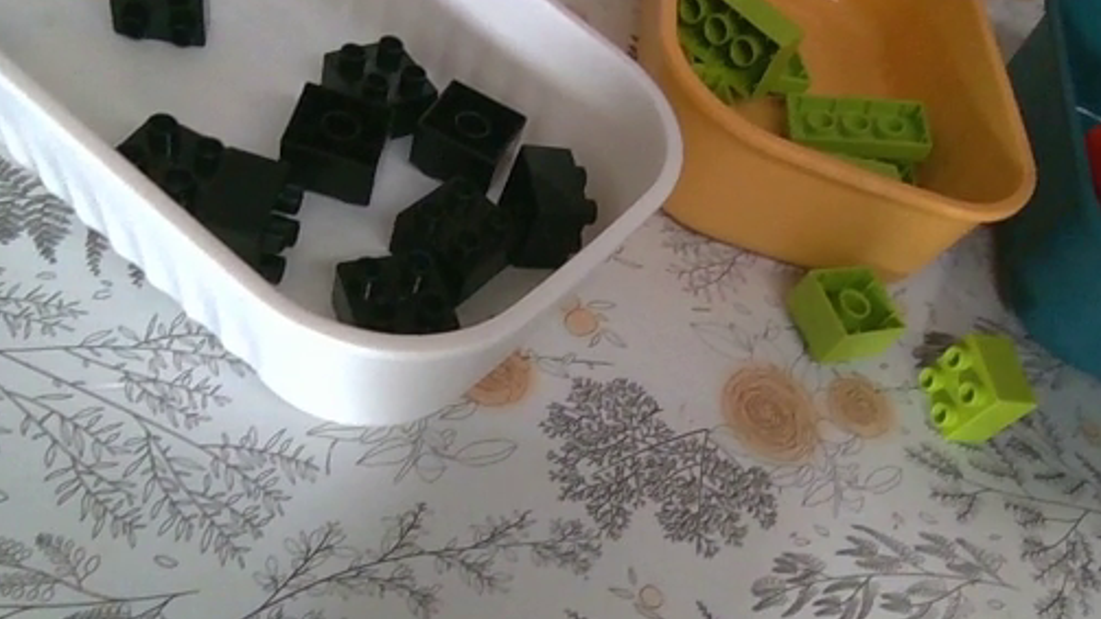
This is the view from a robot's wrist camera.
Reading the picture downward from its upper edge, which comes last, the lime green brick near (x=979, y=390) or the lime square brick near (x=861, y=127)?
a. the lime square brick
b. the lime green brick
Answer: b
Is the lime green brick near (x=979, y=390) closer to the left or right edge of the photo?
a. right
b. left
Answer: a
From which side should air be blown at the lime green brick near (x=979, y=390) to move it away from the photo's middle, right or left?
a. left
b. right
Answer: a
